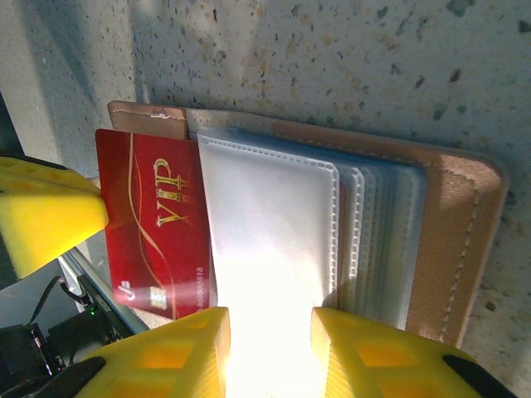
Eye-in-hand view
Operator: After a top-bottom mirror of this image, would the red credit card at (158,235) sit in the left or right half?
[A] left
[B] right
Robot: [A]
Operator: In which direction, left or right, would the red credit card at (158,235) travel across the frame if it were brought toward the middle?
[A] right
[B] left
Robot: [A]
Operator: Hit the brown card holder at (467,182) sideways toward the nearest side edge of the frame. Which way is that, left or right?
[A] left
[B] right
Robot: [B]
